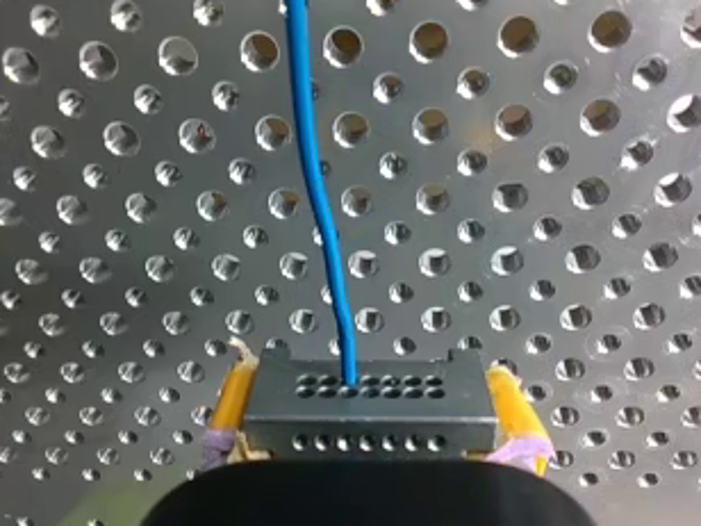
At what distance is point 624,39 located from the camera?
0.155 metres

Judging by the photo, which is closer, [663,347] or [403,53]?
[403,53]

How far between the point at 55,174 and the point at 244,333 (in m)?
0.070

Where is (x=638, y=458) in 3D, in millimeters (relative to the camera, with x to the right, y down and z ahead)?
(96, 65, 225)

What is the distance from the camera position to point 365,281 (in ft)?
0.646

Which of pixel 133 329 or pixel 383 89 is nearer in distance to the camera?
pixel 383 89

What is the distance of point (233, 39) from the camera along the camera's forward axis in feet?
0.537

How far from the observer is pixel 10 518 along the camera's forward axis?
27.6 cm

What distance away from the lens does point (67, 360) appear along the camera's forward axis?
0.226 meters

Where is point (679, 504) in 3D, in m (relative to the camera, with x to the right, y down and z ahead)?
(0.115, 0.084, 0.235)

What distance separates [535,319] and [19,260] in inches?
6.02

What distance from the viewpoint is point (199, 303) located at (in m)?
0.208

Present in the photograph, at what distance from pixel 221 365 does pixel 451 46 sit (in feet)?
0.399

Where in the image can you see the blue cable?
(322, 222)

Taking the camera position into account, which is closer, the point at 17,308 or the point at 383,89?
the point at 383,89

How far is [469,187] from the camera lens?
0.178m

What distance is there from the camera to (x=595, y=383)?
21.0cm

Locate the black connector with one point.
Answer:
(367, 404)
